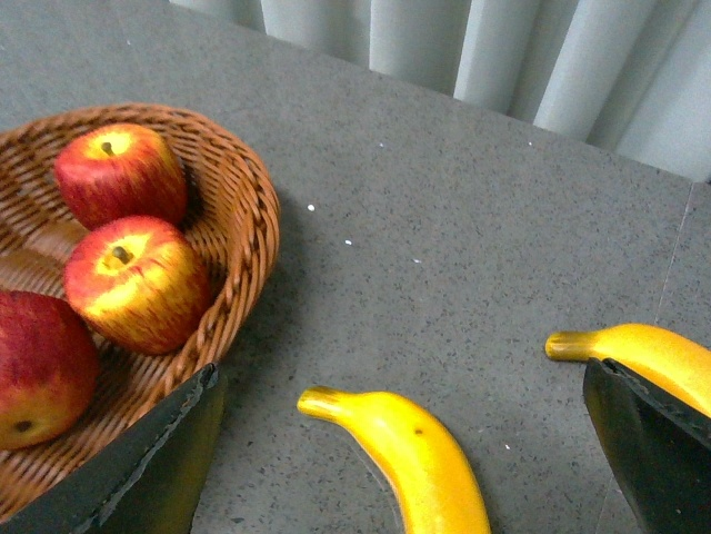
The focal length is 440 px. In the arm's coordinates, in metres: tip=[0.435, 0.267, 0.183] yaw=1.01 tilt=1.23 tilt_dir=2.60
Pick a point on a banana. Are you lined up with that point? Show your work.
Banana: pixel (408, 444)
Going straight down, the gripper lands at: (383, 519)
Gap right in the image ≈ 0.012 m
Gap up in the image ≈ 0.025 m
Image right, in the arm's axes = (cos(yaw), sin(yaw)) = (cos(1.01), sin(1.01)) = (0.532, 0.847)
Image up, in the arm's axes = (-sin(yaw), cos(yaw)) = (-0.847, 0.532)
Move = gap right × image right + gap up × image up = 0.012 × (0.532, 0.847) + 0.025 × (-0.847, 0.532) = (-0.015, 0.023) m
New position = tip + move = (0.435, 0.267) + (-0.015, 0.023) = (0.420, 0.290) m
Distance to move = √((-0.015)² + 0.023²) = 0.027 m
Lined up (within 0.02 m)? 0.027 ≥ 0.02, so no
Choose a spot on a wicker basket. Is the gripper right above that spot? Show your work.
Wicker basket: pixel (230, 225)
Going straight down, the gripper lands at: (383, 519)
Gap right in the image ≈ -0.097 m
Gap up in the image ≈ 0.164 m
Image right, in the arm's axes = (cos(yaw), sin(yaw)) = (cos(1.01), sin(1.01)) = (0.532, 0.847)
Image up, in the arm's axes = (-sin(yaw), cos(yaw)) = (-0.847, 0.532)
Move = gap right × image right + gap up × image up = -0.097 × (0.532, 0.847) + 0.164 × (-0.847, 0.532) = (-0.191, 0.005) m
New position = tip + move = (0.435, 0.267) + (-0.191, 0.005) = (0.244, 0.272) m
Distance to move = √((-0.191)² + 0.005²) = 0.191 m
Lined up (within 0.02 m)? 0.191 ≥ 0.02, so no
